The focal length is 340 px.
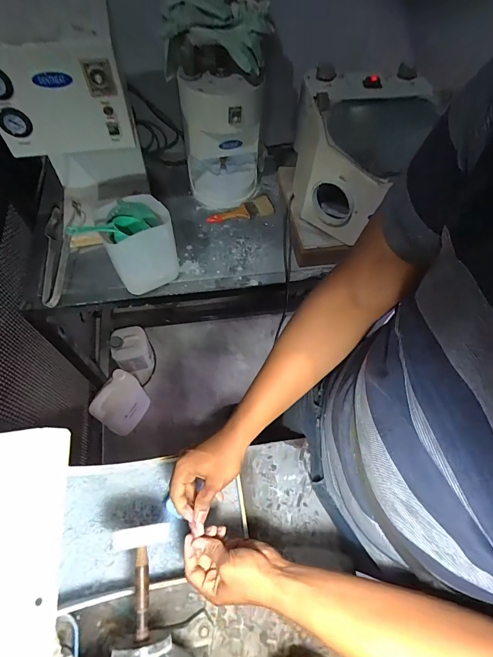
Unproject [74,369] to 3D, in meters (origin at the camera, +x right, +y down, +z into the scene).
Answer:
(-0.566, 0.136, 1.107)

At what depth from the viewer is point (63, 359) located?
104.2 centimetres

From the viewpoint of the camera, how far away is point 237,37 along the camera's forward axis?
0.685 meters

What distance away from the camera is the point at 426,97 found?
717 millimetres

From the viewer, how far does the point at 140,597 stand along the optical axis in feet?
1.449

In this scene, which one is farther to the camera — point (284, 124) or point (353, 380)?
point (284, 124)

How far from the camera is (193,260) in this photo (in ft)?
2.929

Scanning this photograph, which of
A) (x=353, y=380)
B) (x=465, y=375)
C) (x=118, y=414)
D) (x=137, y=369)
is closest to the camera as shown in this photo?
(x=465, y=375)

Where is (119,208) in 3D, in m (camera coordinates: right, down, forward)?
(-0.283, -0.267, 0.748)

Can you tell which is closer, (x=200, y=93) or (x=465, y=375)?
(x=465, y=375)

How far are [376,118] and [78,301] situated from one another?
2.570ft

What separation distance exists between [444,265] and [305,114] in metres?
0.639

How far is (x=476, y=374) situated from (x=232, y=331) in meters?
1.367

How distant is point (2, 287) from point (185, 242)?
0.457m

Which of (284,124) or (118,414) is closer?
(284,124)

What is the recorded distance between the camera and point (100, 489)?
0.600 meters

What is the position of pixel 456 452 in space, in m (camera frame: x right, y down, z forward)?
(0.171, 0.101, 0.273)

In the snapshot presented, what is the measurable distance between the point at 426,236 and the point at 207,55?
71.3cm

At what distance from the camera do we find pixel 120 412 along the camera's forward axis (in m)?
1.210

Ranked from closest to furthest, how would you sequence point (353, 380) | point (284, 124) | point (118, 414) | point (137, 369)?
point (353, 380)
point (284, 124)
point (118, 414)
point (137, 369)

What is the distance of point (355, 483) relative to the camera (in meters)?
0.404

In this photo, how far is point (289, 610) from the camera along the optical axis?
1.265 feet

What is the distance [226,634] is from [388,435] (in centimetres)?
44.2
